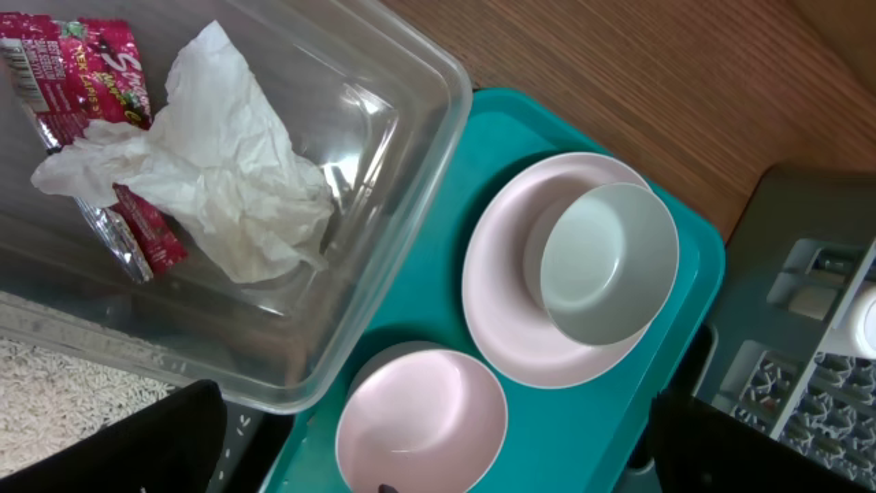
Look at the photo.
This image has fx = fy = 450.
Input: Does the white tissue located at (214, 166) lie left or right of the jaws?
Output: Left.
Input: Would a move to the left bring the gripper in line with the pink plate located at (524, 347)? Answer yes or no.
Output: No.
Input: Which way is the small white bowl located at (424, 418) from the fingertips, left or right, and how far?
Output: Left: 1.1 cm.
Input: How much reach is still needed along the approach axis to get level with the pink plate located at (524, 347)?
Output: 21.6 cm.
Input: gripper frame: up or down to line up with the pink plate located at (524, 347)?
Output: Down.
